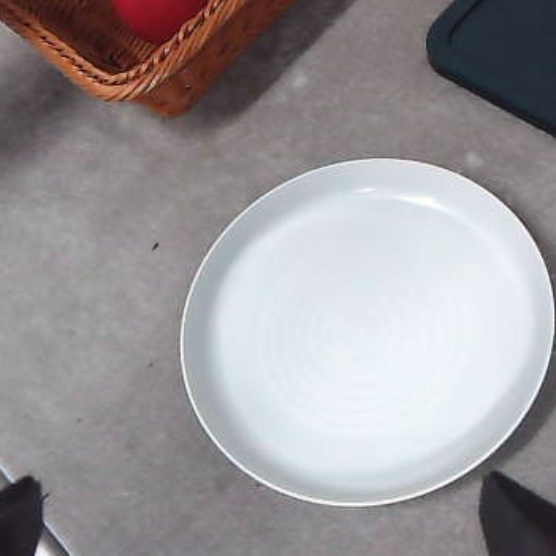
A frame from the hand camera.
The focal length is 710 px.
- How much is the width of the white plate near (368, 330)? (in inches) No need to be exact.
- 7 inches
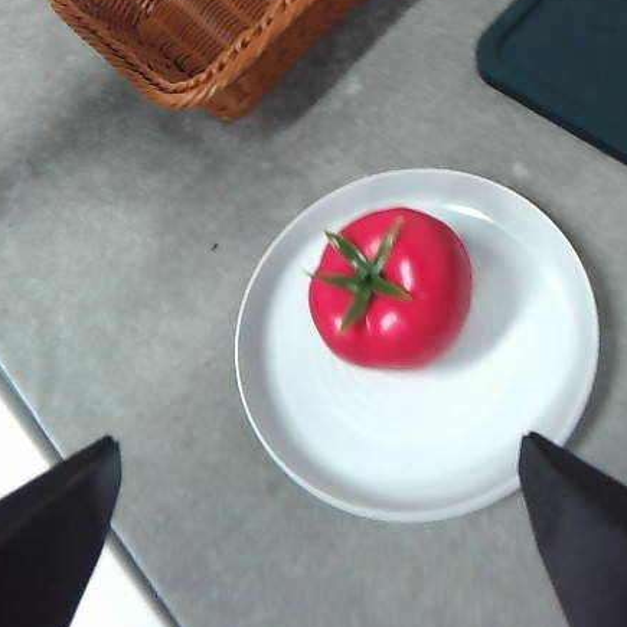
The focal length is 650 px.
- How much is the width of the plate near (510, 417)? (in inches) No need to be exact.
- 7 inches
